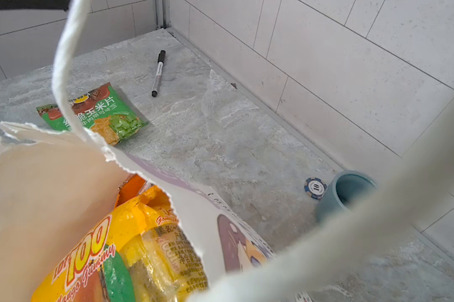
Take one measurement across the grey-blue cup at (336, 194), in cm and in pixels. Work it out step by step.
Physical span ≈ 8.9 cm
Endpoints: (315, 209), (366, 175)
Span in the image = sqrt((366 - 315)^2 + (209 - 175)^2) = 61 px
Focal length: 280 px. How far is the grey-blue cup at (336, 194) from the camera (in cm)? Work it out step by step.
Depth = focal length * physical span / span in the image = 280 * 8.9 / 61 = 40.9 cm
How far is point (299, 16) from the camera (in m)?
0.48
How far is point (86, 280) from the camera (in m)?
0.20
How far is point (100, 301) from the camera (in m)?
0.19
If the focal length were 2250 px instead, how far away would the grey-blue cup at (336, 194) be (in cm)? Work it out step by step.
Depth = focal length * physical span / span in the image = 2250 * 8.9 / 61 = 328.3 cm
